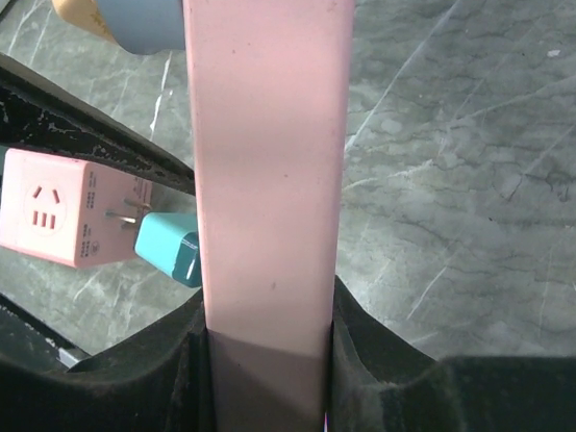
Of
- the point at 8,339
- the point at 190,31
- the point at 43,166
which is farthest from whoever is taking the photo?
the point at 8,339

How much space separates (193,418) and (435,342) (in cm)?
15.0

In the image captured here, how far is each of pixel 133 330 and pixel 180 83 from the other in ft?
0.542

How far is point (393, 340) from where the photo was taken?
87 mm

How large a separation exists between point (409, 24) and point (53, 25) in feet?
0.885

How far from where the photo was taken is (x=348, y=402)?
80 mm

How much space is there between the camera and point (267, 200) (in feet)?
0.274

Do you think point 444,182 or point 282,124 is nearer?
point 282,124

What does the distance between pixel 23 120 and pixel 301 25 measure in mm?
64

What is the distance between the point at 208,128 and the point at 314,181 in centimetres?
2.1

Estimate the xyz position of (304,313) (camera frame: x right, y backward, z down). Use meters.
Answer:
(0.003, -0.093, 0.020)

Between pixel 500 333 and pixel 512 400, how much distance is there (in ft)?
0.620

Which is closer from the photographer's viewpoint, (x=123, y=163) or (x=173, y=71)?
(x=123, y=163)

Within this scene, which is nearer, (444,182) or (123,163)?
(123,163)

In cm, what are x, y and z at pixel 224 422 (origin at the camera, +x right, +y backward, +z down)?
(-1.5, -10.5, 4.9)

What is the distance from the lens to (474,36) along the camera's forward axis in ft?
0.665

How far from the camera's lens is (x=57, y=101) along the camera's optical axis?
0.102 metres

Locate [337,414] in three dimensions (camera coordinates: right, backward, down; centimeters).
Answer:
(1.1, -9.7, 4.3)

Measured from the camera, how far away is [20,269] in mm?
364

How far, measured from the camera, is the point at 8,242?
0.257 metres

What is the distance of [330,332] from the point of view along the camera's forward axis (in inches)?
3.86

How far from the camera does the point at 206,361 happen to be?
0.103 metres

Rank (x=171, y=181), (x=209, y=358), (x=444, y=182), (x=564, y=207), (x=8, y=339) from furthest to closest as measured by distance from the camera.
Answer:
(x=8, y=339)
(x=444, y=182)
(x=564, y=207)
(x=171, y=181)
(x=209, y=358)
